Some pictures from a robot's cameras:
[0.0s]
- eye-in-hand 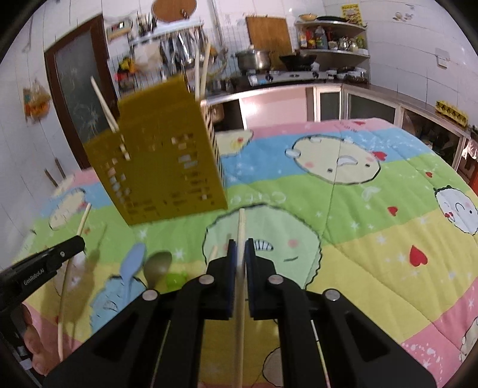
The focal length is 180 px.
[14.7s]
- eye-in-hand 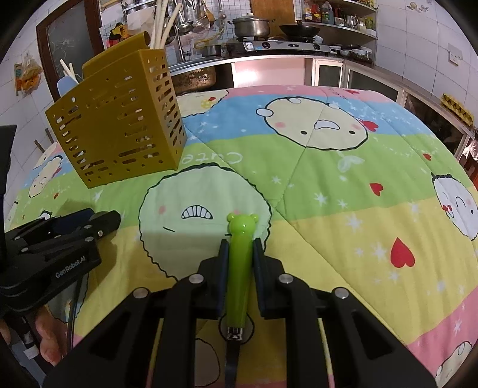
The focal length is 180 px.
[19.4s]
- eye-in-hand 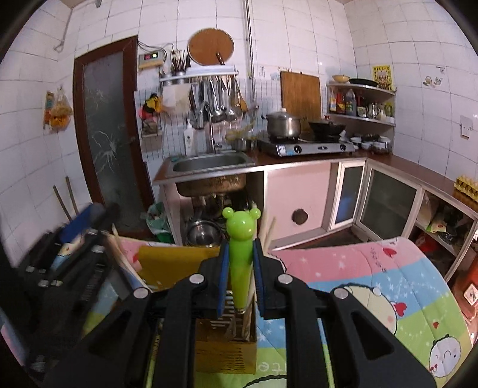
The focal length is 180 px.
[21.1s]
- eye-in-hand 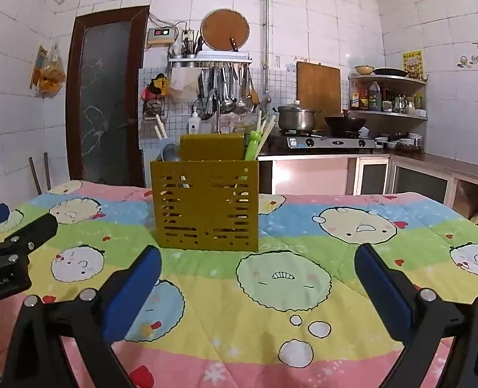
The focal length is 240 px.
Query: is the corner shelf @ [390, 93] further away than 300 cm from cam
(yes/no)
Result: No
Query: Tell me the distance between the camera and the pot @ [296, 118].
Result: 137.7 cm
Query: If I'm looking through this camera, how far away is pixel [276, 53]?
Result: 158.4 cm
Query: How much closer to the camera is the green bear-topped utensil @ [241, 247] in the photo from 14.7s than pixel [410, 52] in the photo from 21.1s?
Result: 133.4 cm
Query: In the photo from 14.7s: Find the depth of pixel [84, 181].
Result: 18.5 cm
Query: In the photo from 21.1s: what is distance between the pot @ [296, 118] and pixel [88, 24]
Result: 177.5 cm
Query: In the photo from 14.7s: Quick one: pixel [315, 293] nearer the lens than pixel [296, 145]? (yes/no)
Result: Yes
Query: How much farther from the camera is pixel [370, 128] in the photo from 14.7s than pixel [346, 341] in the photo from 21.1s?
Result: 3.0 cm
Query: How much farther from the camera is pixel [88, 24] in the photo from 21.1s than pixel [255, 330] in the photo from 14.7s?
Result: 110.4 cm
